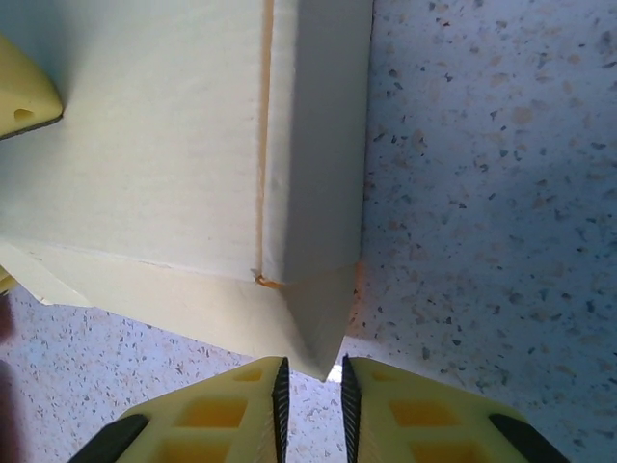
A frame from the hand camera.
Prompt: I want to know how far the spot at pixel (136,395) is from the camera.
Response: Depth: 6.6 in.

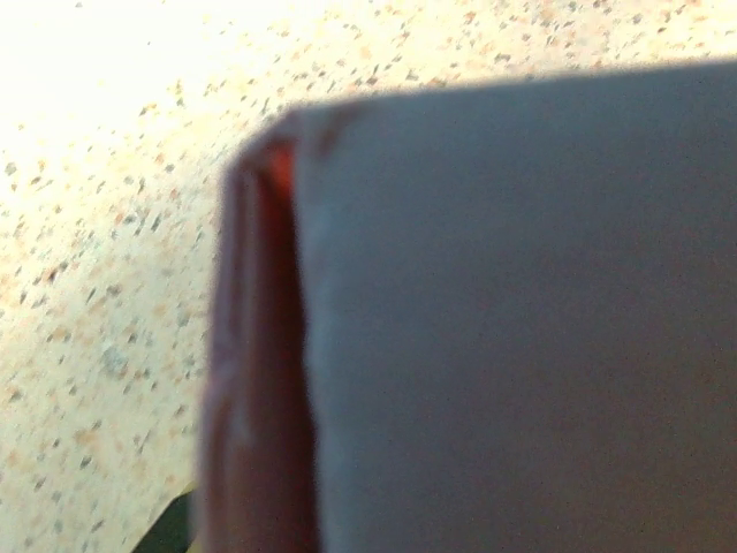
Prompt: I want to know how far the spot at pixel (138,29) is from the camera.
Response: Depth: 5.8 in.

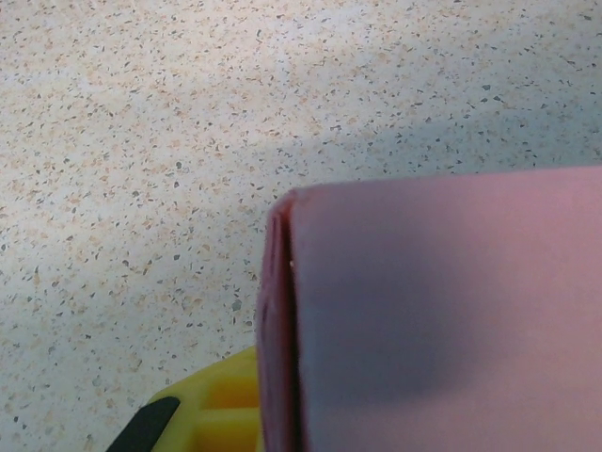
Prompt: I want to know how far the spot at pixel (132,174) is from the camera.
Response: Depth: 7.7 in.

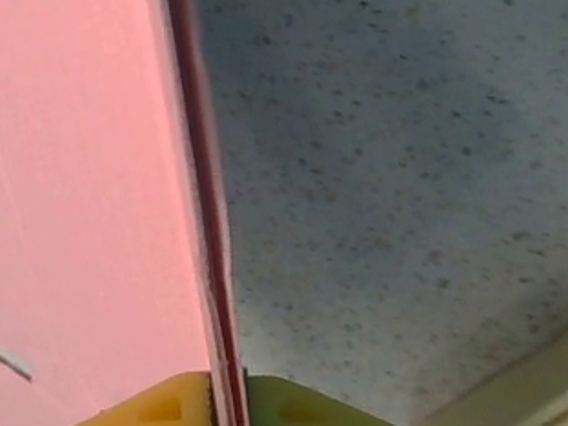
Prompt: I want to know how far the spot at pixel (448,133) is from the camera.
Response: Depth: 10.0 in.

